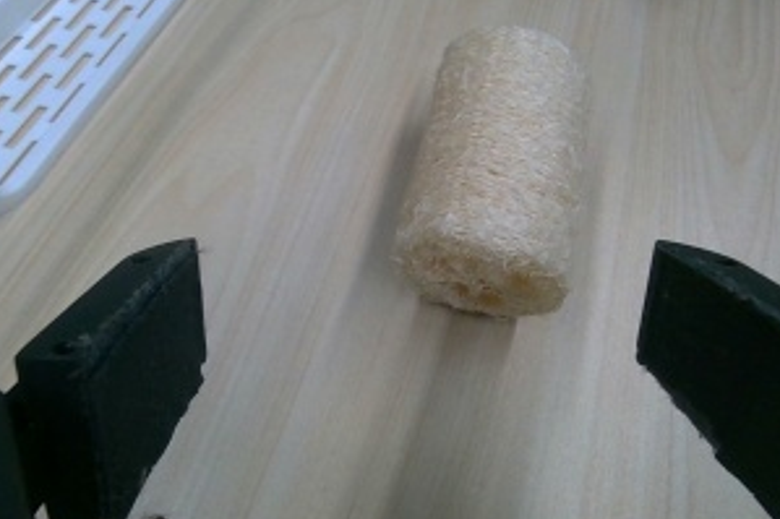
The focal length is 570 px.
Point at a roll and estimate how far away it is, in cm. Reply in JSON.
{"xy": [494, 170], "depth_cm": 14.4}
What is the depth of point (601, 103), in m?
0.220
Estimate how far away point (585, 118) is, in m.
0.169
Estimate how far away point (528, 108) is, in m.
0.154
